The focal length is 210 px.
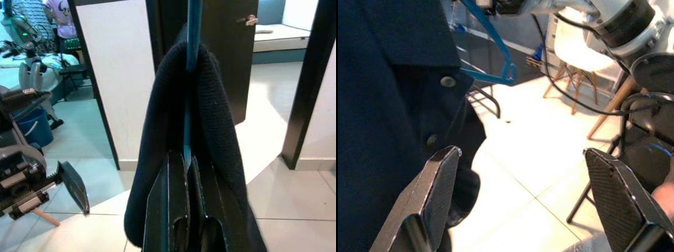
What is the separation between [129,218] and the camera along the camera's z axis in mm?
109

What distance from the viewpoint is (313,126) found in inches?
42.90

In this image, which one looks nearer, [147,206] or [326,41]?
[147,206]

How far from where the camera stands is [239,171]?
82 mm

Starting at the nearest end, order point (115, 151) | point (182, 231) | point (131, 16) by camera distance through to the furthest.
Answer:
point (182, 231)
point (131, 16)
point (115, 151)

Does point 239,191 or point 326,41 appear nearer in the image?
point 239,191

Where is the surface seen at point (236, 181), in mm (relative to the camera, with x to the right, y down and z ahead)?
(26, 22, 80)

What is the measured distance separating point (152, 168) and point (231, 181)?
36 millimetres

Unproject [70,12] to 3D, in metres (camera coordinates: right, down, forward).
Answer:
(-0.408, -0.460, 0.881)

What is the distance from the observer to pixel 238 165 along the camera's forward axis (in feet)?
0.270

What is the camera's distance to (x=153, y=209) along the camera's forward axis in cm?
6.6

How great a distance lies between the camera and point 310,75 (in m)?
1.015

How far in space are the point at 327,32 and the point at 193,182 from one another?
1.134m

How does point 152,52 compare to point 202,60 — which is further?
point 152,52

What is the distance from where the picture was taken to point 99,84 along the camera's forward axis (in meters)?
1.053

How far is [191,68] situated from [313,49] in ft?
3.755

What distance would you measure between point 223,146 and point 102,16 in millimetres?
974

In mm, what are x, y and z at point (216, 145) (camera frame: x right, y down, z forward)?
(19, 9, 81)

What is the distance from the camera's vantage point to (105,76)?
3.365 feet

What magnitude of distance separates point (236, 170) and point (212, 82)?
3.5 centimetres

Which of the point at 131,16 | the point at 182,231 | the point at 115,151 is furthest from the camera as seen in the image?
the point at 115,151

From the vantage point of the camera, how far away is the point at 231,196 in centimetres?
7.0
